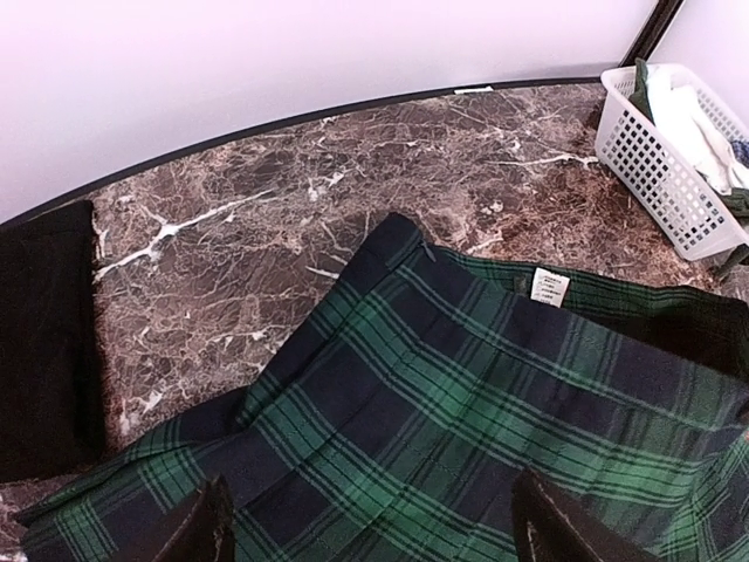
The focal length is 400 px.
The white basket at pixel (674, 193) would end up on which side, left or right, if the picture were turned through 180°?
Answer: left
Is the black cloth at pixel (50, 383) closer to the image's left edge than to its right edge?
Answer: yes
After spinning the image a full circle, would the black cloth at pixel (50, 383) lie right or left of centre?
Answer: left
